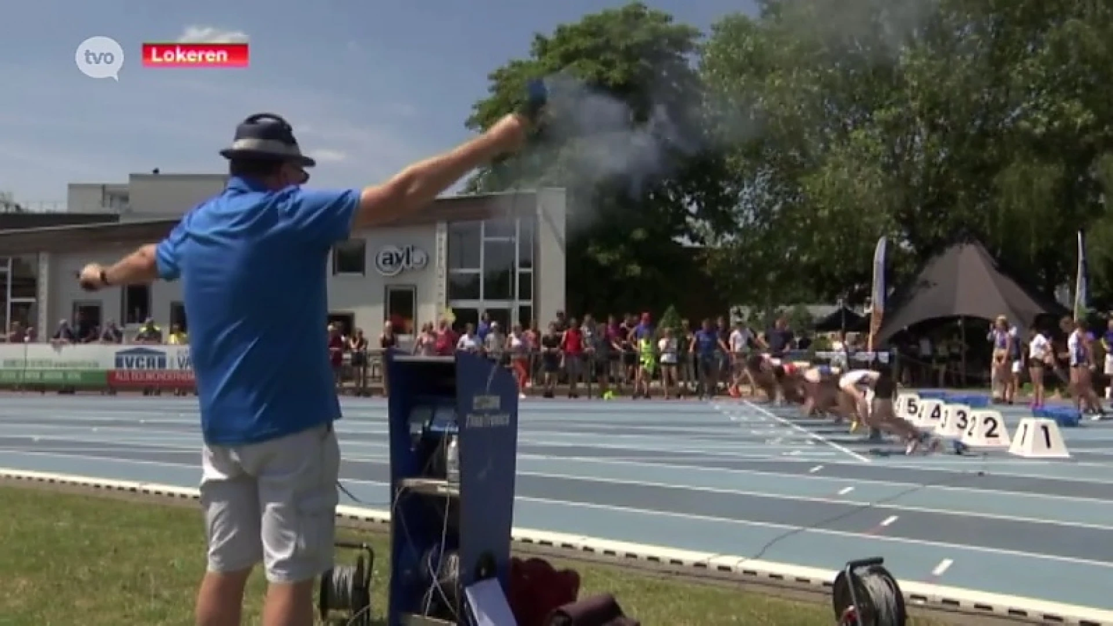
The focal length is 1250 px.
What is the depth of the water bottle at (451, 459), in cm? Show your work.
Endpoints: (453, 435), (454, 483)
True size ≈ 17.5 cm
Size in pixels = sqrt((454 - 453)^2 + (483 - 435)^2) = 48 px
Distance from the camera = focal length * true size / size in pixels = 1250 * 17.5 / 48 = 455.7 cm
